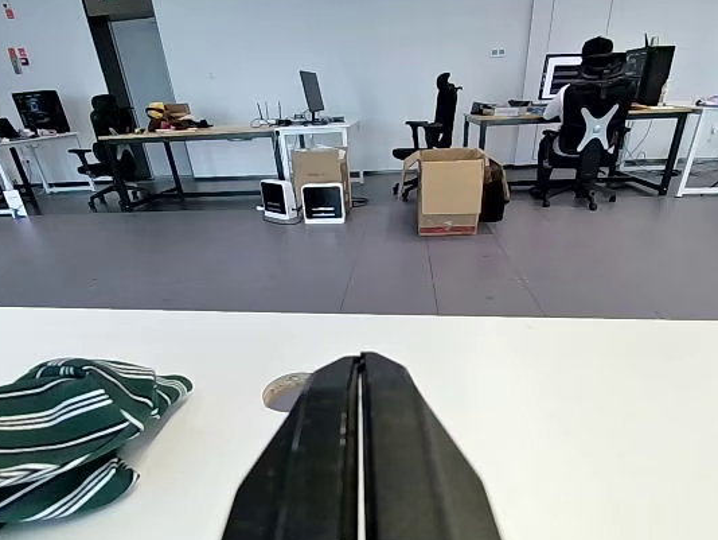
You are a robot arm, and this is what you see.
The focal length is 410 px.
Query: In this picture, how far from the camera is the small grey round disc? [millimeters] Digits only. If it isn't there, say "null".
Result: 365
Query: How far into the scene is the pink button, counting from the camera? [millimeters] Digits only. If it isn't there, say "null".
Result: null
